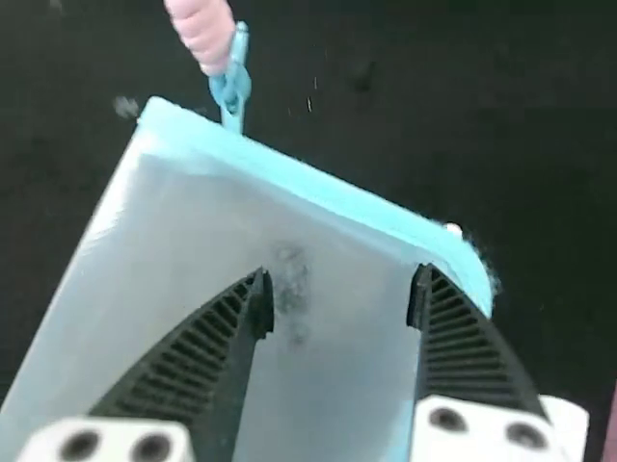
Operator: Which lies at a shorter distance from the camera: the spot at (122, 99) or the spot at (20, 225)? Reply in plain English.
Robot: It's the spot at (20, 225).
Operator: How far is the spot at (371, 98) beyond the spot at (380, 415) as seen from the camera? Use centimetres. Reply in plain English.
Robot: The spot at (371, 98) is farther by 10.9 cm.
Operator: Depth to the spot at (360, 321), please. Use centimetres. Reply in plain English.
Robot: It's about 15.9 cm away.
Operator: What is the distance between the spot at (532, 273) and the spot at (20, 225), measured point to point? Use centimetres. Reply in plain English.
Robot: Around 26.6 cm, point to point.
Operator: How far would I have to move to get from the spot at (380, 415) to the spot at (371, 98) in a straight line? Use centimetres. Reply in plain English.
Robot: Looks like 18.2 cm.
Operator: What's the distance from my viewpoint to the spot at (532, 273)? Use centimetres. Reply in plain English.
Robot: Its depth is about 20.7 cm.
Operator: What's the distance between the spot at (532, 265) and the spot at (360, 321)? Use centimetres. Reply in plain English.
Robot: 10.2 cm or so.
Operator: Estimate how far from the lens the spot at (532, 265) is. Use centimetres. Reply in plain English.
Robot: Somewhere near 20.9 cm.
